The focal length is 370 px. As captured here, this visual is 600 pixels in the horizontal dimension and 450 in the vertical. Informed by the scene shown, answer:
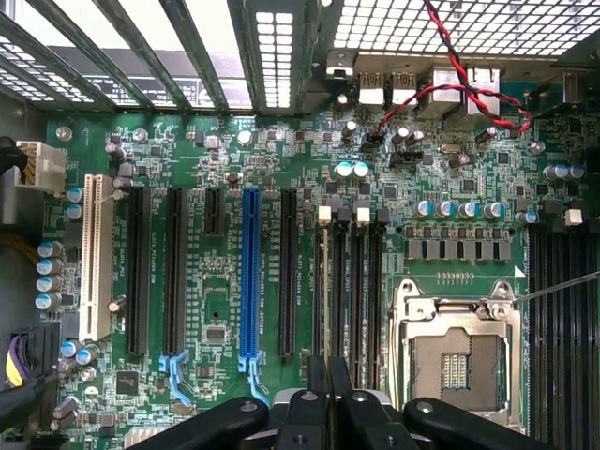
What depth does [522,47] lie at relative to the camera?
0.560 ft

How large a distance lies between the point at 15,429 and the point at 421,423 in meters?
0.187

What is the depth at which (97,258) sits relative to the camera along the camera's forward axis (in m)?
0.190

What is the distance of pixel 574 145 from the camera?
0.217m

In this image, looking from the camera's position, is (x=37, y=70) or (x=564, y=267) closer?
(x=37, y=70)

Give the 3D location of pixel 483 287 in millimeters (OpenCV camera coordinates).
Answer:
(106, 33, 211)

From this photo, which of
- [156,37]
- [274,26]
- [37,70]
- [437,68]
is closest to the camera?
[274,26]

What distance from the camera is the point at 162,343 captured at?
202 millimetres

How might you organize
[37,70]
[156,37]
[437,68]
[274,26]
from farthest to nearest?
[156,37]
[437,68]
[37,70]
[274,26]

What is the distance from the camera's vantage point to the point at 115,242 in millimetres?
203

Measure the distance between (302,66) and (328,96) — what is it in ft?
0.200

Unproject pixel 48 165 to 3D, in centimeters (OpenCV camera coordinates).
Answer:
(-12.8, -3.3, 18.6)

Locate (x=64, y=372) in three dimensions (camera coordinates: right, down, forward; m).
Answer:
(-0.123, 0.075, 0.191)

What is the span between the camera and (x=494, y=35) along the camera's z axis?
160 millimetres

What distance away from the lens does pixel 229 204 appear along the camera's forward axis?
208 mm

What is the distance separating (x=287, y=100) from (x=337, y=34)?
0.133 feet

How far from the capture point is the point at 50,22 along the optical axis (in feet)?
0.411

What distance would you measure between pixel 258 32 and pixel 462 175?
145mm

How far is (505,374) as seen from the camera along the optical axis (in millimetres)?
208

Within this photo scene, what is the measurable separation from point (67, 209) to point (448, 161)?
21.5 cm

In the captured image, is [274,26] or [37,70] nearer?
[274,26]

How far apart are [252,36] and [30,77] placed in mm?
111

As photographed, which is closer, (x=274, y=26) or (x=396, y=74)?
(x=274, y=26)
